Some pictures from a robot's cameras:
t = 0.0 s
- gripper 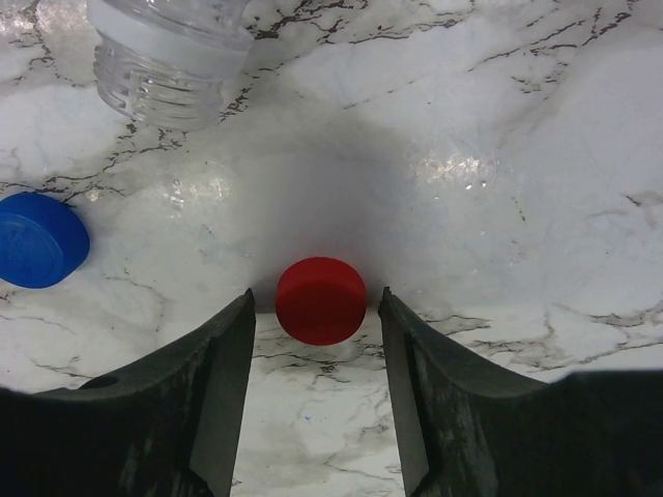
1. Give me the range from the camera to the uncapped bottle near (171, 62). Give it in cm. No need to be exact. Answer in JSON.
{"estimate_cm": 8}
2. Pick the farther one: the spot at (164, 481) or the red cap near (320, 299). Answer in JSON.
{"estimate": "red cap near (320, 299)"}
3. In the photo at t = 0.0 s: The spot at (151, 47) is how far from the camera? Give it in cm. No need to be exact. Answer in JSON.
{"estimate_cm": 7}
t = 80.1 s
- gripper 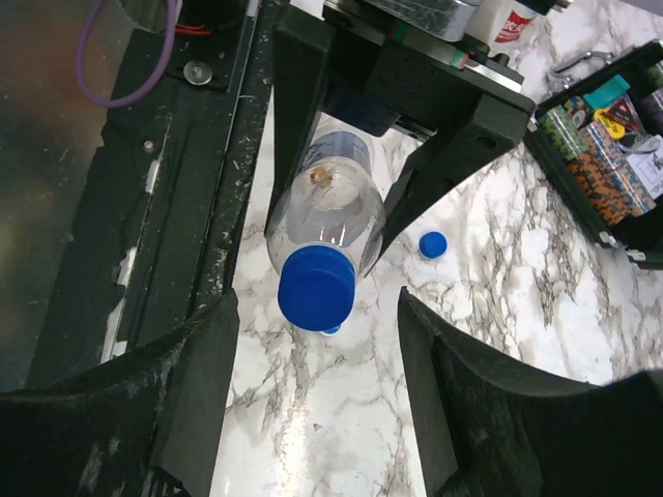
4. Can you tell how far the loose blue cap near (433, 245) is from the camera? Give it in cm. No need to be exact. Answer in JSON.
{"estimate_cm": 47}
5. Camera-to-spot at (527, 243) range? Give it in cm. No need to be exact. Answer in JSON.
{"estimate_cm": 51}
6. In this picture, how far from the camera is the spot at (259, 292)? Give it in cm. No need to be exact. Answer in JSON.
{"estimate_cm": 42}
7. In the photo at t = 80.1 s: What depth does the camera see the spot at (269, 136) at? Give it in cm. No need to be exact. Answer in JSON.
{"estimate_cm": 46}
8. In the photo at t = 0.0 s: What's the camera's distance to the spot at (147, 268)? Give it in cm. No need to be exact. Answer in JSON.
{"estimate_cm": 14}
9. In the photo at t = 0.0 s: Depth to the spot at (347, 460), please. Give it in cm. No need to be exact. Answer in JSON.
{"estimate_cm": 20}
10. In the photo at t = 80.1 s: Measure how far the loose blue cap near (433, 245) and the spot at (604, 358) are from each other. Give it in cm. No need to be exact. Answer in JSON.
{"estimate_cm": 27}
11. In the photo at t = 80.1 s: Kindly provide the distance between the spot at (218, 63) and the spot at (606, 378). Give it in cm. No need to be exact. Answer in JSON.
{"estimate_cm": 60}
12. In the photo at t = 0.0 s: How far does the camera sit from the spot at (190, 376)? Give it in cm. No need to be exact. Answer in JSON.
{"estimate_cm": 8}
